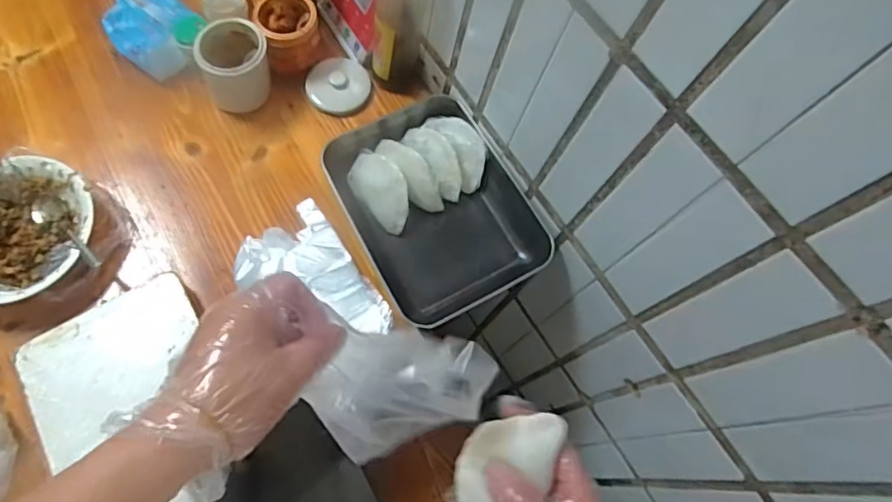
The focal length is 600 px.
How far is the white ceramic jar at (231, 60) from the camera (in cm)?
77.2
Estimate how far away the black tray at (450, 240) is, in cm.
73.0
